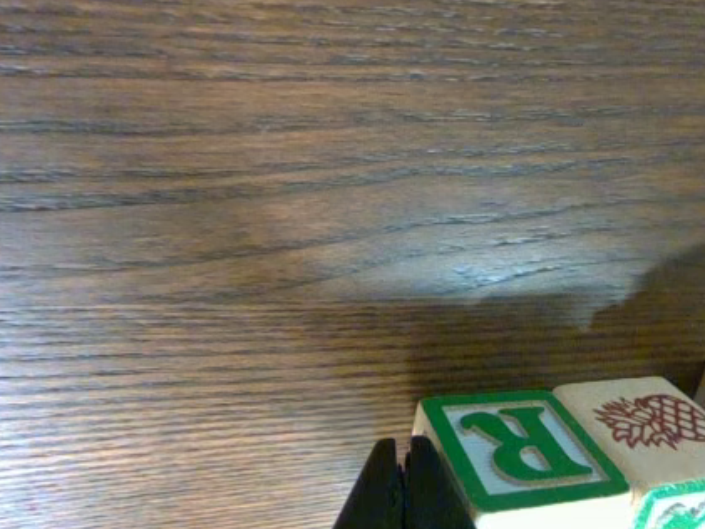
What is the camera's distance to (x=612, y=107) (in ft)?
0.30

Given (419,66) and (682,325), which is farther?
(682,325)

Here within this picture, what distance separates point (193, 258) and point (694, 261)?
0.10 meters

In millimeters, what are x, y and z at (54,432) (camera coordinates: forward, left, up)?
(95, 49, -28)

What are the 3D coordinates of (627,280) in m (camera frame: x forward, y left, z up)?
(0.105, -0.056, -0.003)

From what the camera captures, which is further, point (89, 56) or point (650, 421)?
point (650, 421)

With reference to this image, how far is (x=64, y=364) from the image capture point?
91 mm

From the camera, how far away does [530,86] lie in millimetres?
87

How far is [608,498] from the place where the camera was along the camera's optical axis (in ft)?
0.27

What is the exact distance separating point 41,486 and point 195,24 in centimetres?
8.0

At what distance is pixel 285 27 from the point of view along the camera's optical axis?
7.8cm

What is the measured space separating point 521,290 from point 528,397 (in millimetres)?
22

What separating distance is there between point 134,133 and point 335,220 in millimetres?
31

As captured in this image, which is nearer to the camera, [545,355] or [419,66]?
[419,66]

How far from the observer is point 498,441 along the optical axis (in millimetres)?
93

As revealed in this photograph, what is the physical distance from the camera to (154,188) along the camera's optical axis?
83mm

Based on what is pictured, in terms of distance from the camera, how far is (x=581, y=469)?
8.7cm

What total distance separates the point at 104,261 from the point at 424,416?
5.9cm

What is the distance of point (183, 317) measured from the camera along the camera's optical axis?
0.09 m

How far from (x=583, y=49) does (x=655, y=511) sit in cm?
7.8

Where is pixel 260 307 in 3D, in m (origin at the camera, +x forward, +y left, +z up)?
(0.093, 0.015, -0.007)
